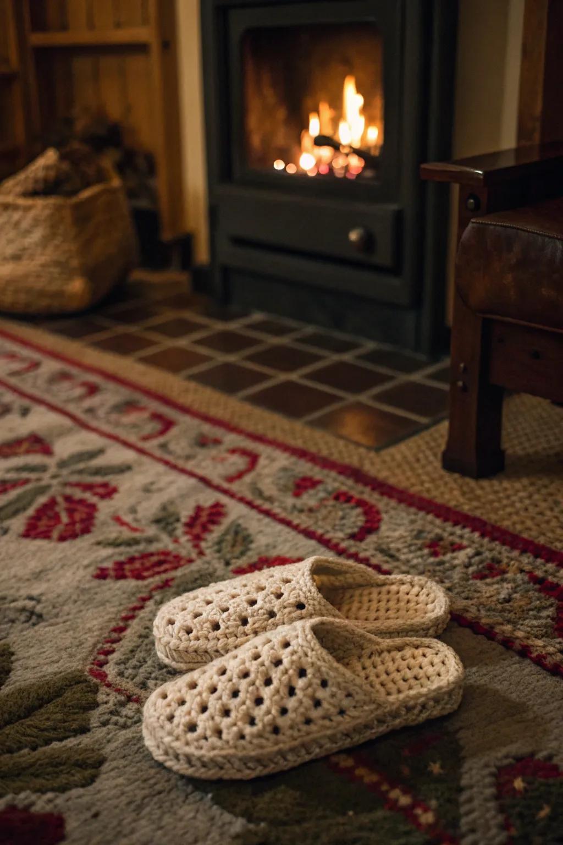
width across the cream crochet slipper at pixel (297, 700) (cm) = 12
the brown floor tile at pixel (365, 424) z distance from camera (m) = 1.82
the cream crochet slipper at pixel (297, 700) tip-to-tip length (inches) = 11
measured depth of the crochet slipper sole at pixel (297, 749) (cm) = 120
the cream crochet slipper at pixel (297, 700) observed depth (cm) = 120
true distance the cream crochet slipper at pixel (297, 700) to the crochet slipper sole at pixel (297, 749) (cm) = 4
